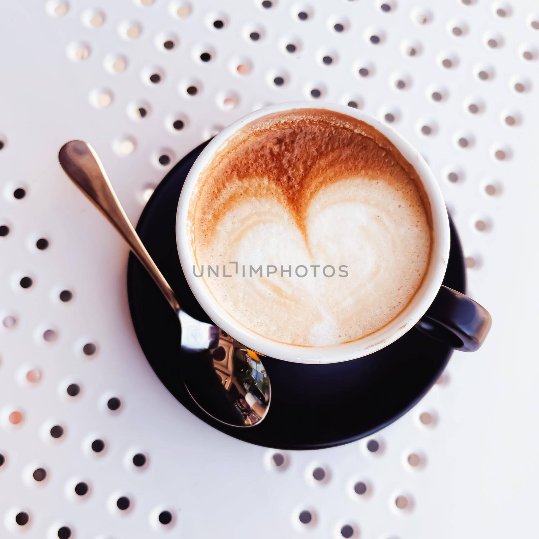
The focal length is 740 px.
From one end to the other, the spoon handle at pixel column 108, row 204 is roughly 8cm.
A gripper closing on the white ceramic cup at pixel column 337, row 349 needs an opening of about 10cm.
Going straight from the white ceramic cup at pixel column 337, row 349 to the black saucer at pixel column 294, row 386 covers 4cm.
